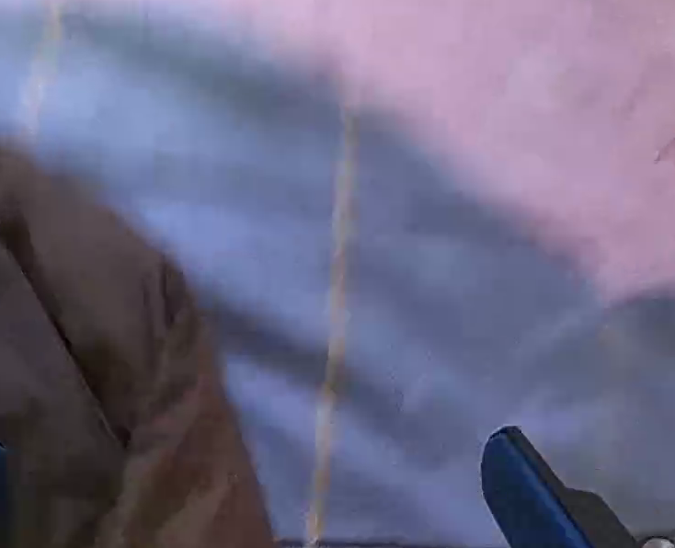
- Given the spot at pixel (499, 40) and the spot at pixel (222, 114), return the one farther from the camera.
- the spot at pixel (499, 40)
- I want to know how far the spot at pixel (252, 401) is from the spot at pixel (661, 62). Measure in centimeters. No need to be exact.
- around 35 centimetres
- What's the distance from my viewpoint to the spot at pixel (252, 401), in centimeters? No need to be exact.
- around 20 centimetres
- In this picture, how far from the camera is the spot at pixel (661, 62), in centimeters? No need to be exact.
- around 33 centimetres
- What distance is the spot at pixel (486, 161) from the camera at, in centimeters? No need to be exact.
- around 25 centimetres
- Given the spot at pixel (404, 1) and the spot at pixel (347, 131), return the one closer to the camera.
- the spot at pixel (347, 131)
